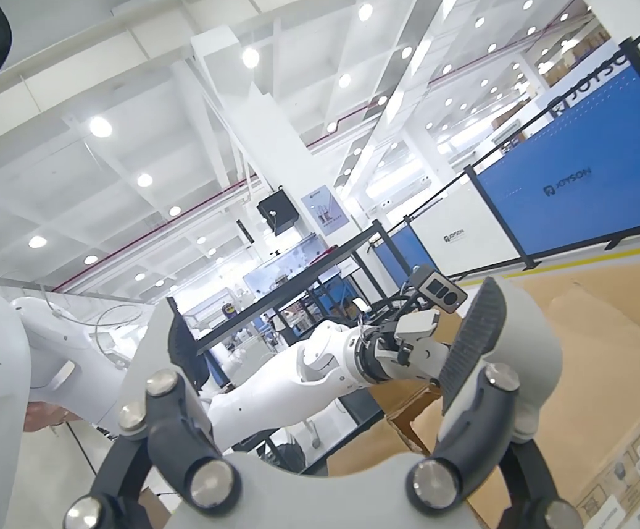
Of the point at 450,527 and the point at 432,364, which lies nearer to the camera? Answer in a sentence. In the depth comparison of the point at 450,527 and the point at 432,364, the closer one is the point at 450,527.
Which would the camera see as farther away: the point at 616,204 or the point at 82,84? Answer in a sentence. Between the point at 616,204 and the point at 82,84, the greater distance from the camera belongs to the point at 82,84.
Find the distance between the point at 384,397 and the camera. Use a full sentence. The distance from the camera to the point at 384,397 comes out to 0.53 m.
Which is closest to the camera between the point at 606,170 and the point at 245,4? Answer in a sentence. Comparing how far the point at 606,170 and the point at 245,4 are from the camera, the nearer is the point at 606,170.
